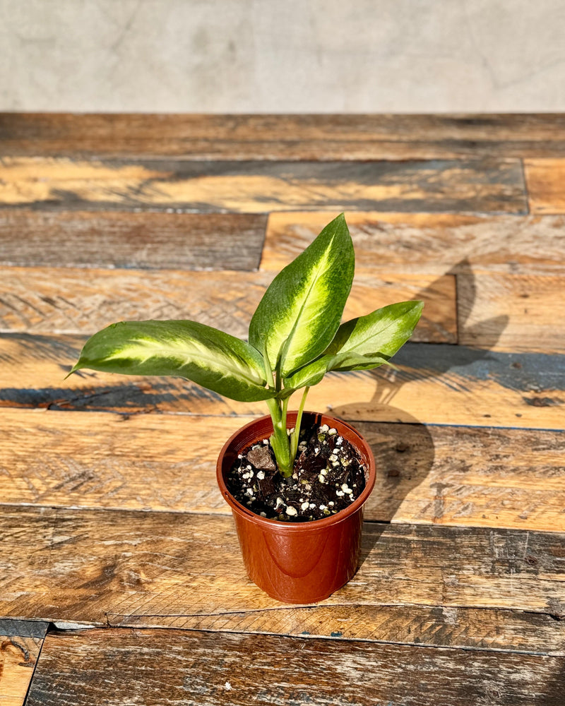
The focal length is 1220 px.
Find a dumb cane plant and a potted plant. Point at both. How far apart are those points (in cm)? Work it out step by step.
Dumb cane plant: at (272, 338), depth ≈ 81.3 cm
Potted plant: at (281, 448), depth ≈ 83.7 cm
Difference in the image plane ≈ 7.6 cm
Depth difference = 83.7 − 81.3 = 2.4 cm
Straight-line distance = √(difference in the image plane² + depth difference²) = √(7.6² + 2.4²) = 8.0 cm
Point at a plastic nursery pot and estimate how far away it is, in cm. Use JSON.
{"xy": [297, 543], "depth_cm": 82.2}
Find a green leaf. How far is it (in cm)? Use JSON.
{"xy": [179, 356], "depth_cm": 75.1}
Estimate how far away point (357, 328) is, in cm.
81.9
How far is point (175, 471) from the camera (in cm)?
98.4
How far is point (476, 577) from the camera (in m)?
0.883
